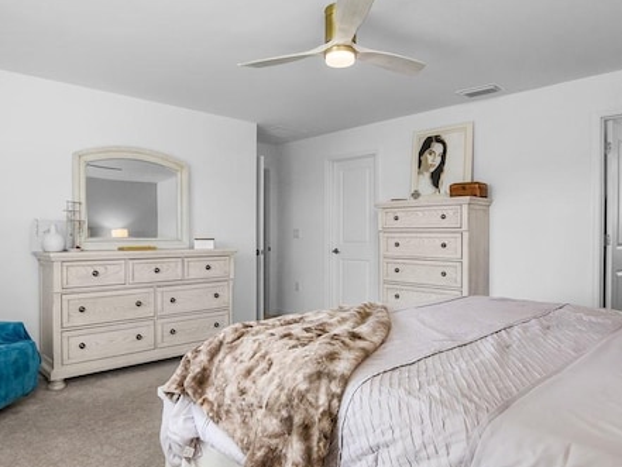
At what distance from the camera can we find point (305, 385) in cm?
125

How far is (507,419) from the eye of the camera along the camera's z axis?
977 millimetres

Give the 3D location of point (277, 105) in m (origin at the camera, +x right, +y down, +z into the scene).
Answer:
(-0.33, -1.23, 4.43)

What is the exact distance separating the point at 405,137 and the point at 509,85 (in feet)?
4.09

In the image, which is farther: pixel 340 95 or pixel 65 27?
pixel 340 95

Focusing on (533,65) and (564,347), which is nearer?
(564,347)

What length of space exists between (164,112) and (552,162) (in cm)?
350

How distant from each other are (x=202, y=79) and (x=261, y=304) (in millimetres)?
2543

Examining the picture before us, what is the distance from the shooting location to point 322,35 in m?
2.87

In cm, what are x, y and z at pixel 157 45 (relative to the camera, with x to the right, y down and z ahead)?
(-101, -123, 298)

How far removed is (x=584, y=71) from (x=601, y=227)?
122cm

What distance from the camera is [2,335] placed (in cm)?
289

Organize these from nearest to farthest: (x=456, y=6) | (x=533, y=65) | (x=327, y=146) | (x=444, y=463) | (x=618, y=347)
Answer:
1. (x=444, y=463)
2. (x=618, y=347)
3. (x=456, y=6)
4. (x=533, y=65)
5. (x=327, y=146)

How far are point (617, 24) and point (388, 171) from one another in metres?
2.55

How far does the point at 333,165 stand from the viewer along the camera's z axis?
578 cm

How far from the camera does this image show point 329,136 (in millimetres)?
5722

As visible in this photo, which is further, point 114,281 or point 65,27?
point 114,281

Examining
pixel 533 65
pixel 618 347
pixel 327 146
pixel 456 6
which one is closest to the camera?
pixel 618 347

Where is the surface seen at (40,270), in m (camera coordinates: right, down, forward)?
(-2.14, 0.29, 3.57)

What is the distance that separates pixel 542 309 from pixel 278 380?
1.58 m

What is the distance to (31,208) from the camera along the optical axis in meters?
3.55

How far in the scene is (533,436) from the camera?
92cm

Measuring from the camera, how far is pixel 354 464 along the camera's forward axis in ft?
3.78
